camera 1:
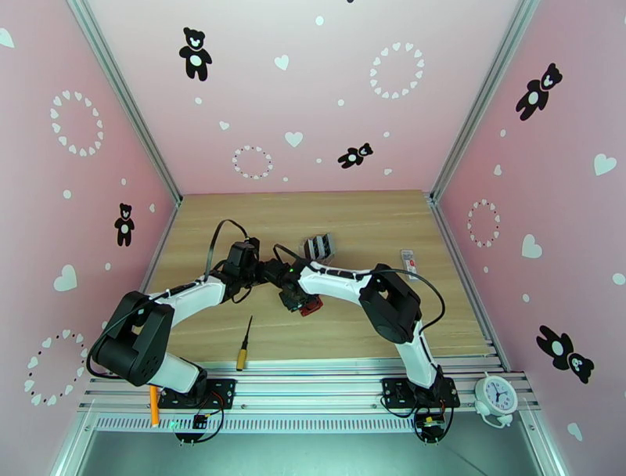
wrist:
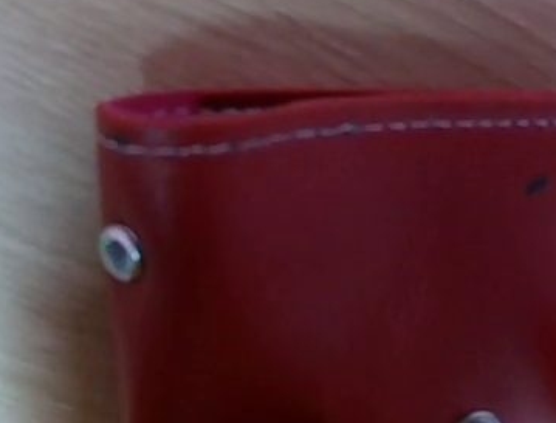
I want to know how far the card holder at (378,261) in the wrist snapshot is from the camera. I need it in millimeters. 81 mm
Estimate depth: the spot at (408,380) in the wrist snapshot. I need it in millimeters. 90 mm
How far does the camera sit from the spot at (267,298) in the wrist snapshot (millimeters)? 78 mm
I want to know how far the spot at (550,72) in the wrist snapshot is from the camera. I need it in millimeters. 91 mm
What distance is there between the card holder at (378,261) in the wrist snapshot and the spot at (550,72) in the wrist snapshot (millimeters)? 40 mm
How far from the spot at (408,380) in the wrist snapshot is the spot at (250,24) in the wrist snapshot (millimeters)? 54 mm
